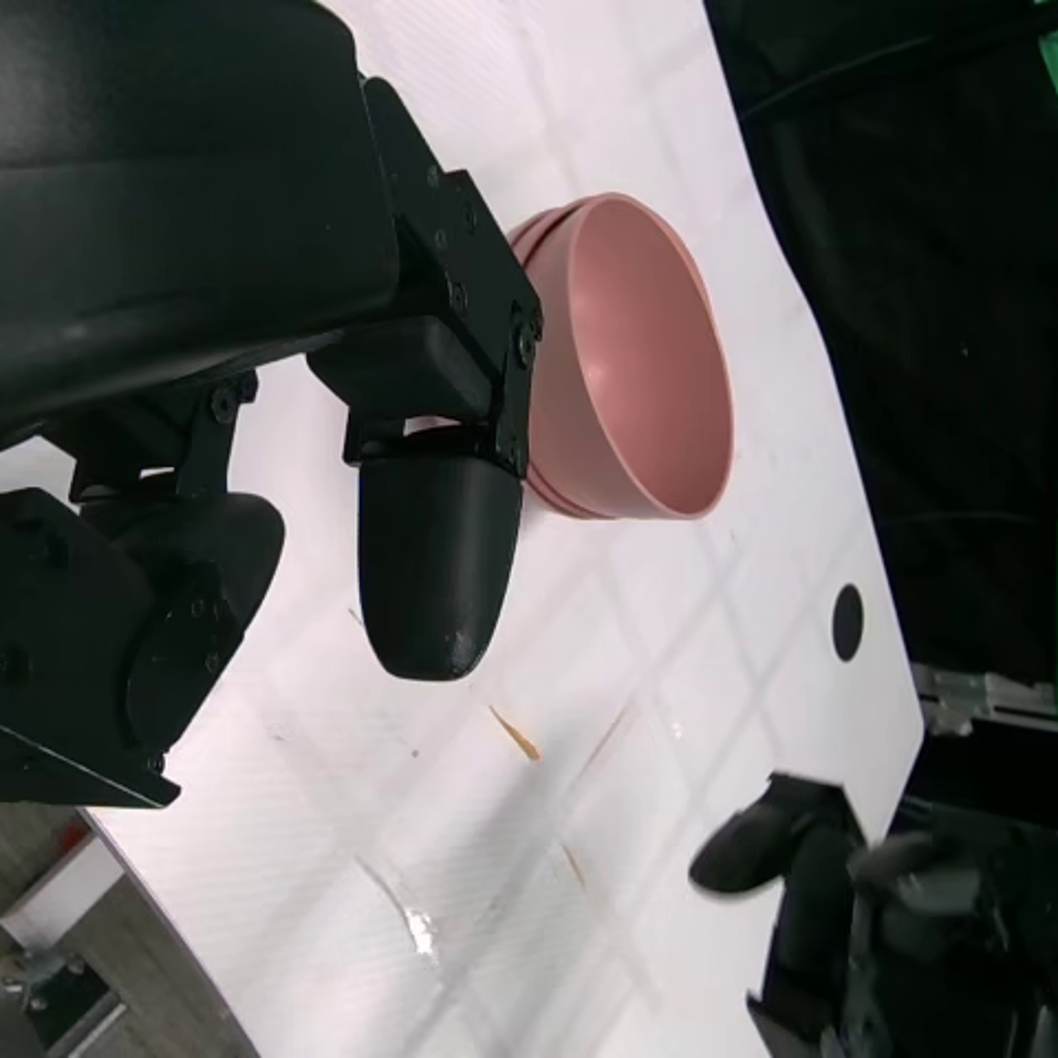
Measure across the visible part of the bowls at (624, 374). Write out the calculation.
True span: about 12.0 cm
Edges: (612, 194), (635, 517)
Span in the image = sqrt((635 - 612)^2 + (517 - 194)^2) = 324 px
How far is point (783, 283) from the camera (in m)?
0.59
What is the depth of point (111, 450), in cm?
12.4
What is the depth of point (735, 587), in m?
0.54
